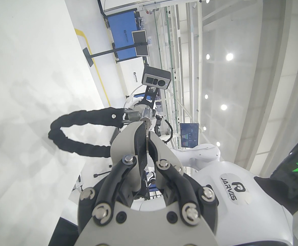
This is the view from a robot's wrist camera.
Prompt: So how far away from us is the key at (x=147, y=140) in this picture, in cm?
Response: around 11.9 centimeters

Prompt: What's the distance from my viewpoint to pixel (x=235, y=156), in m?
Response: around 4.214 meters

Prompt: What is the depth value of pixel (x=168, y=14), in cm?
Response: around 379.9 centimeters

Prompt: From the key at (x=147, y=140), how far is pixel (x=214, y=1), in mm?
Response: around 5114 millimeters

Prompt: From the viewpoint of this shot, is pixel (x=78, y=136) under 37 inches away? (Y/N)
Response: Y

